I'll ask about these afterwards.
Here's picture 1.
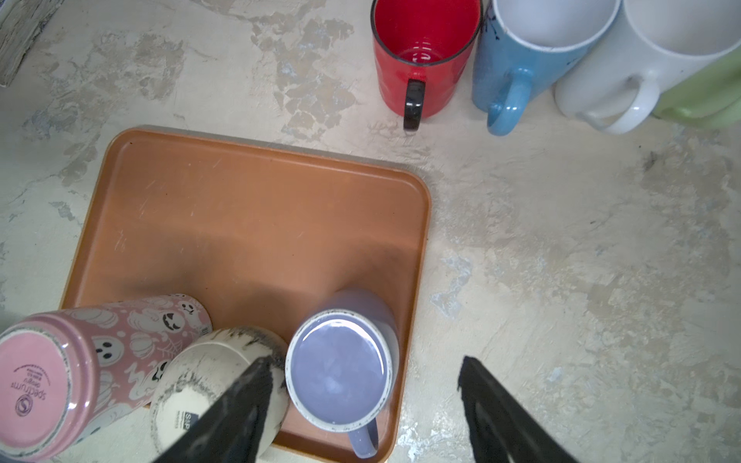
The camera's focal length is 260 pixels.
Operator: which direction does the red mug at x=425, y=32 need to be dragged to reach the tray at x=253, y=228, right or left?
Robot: left
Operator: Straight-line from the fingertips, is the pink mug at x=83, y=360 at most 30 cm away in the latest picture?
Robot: yes
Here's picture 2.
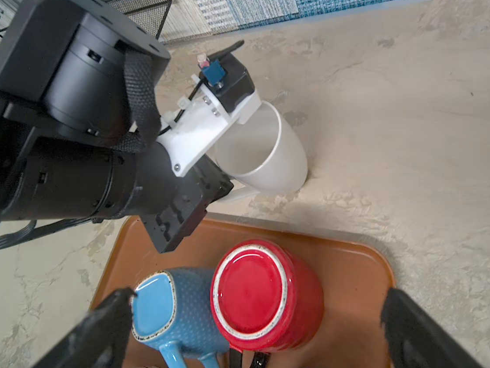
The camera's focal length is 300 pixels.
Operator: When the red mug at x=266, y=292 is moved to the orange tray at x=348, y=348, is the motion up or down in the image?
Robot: down
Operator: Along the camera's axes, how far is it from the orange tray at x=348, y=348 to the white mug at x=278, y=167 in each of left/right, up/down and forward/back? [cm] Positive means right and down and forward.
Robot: (-6.4, -15.6, 2.4)
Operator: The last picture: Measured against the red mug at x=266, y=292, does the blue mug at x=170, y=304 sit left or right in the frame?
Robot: left
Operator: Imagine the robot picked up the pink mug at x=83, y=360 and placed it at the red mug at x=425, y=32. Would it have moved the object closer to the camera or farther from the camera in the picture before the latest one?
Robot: farther
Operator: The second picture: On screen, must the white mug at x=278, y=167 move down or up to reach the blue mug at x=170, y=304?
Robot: down
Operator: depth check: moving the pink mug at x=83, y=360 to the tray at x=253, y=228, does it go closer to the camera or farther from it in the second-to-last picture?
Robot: farther
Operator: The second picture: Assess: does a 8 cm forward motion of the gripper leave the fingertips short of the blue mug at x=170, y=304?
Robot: yes
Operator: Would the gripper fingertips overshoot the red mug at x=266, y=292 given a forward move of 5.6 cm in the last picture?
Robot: no
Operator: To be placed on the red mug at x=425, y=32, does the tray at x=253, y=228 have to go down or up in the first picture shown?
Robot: up
